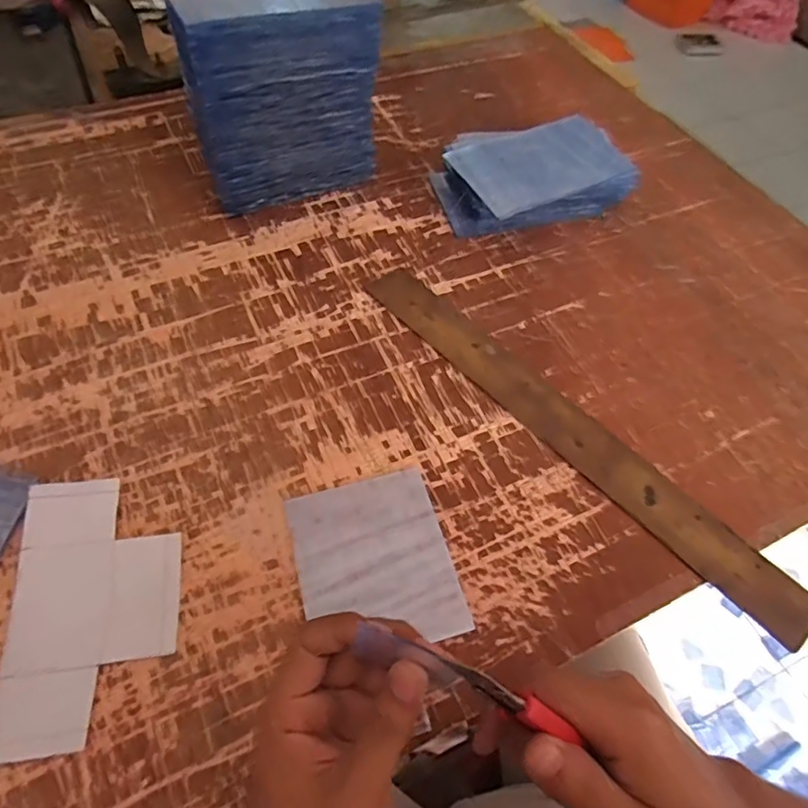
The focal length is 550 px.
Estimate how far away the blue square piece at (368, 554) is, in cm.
39.2
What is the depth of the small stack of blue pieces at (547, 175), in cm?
60.0
